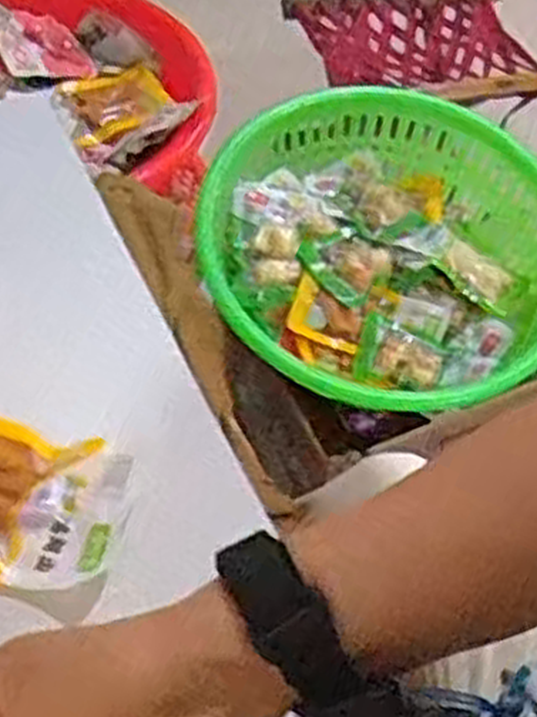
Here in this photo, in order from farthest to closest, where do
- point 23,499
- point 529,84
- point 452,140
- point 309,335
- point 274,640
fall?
point 529,84 > point 452,140 > point 309,335 > point 23,499 > point 274,640

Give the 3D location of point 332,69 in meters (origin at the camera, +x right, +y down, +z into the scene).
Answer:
(0.083, -0.373, 1.254)

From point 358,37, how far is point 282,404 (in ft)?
1.892

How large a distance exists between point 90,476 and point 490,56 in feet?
3.027

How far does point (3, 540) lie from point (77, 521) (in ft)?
0.113

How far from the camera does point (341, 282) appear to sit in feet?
2.912

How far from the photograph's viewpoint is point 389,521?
0.337m

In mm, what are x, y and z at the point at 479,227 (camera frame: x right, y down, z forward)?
(210, -131, 963)

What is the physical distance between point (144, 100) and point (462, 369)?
0.385 m

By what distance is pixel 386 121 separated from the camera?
3.156ft

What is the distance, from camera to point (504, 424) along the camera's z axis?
33.7 cm

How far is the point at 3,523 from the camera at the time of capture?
464mm

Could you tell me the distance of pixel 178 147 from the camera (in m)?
0.860

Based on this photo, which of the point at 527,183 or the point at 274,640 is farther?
the point at 527,183

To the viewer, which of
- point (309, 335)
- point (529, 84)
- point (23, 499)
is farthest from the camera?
point (529, 84)

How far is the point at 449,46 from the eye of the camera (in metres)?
1.257

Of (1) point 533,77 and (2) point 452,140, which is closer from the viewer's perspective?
(2) point 452,140

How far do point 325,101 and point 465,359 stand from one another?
29.1 centimetres

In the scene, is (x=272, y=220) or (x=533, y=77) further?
(x=533, y=77)

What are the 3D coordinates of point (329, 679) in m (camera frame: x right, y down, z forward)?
(0.020, 0.107, 0.324)

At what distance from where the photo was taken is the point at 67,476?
47.8 cm

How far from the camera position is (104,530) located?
0.459 metres

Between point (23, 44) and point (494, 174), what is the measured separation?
46.9 cm
